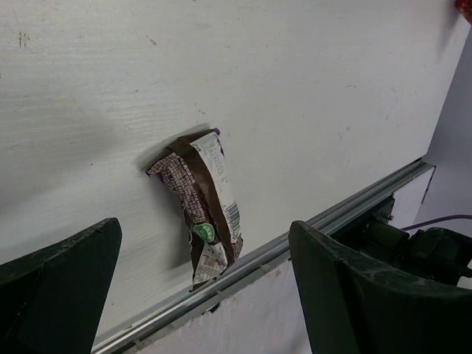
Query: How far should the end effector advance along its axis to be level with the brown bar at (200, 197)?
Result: About 4.4 cm, forward only.
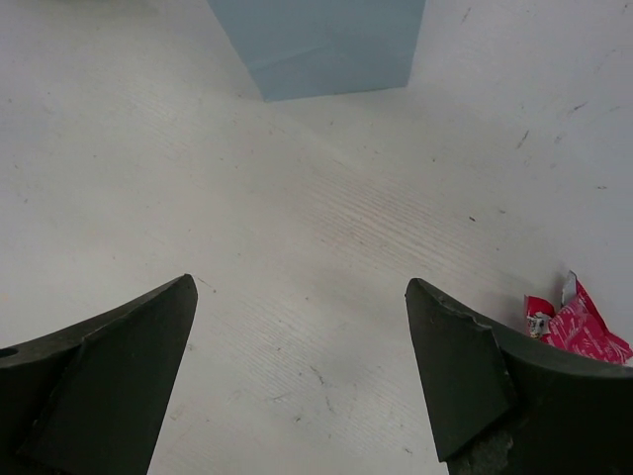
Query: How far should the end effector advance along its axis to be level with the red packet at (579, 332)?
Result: About 2.9 cm, forward only.
